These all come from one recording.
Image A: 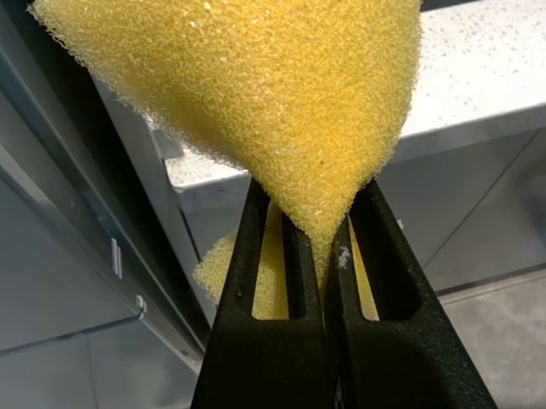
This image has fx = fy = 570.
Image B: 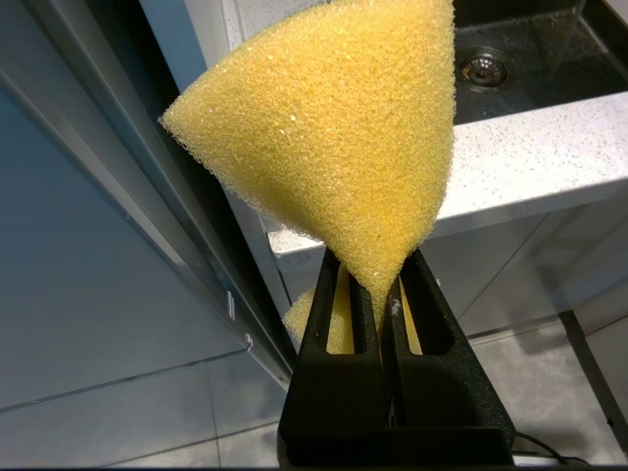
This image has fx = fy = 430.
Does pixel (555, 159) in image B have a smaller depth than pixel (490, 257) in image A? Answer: Yes.
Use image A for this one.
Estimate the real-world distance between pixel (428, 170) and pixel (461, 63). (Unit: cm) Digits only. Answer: 9.9
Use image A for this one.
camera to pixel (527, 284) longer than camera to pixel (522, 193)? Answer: Yes.
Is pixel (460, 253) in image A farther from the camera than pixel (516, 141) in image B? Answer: Yes.
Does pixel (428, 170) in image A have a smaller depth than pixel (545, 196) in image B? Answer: No.
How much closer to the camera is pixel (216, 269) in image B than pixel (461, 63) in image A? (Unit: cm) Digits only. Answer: 8.6
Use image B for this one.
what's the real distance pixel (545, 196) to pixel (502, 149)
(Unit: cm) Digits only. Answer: 6.2
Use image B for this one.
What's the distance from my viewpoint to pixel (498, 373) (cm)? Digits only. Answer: 96.9
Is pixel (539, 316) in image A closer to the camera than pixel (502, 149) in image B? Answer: No.
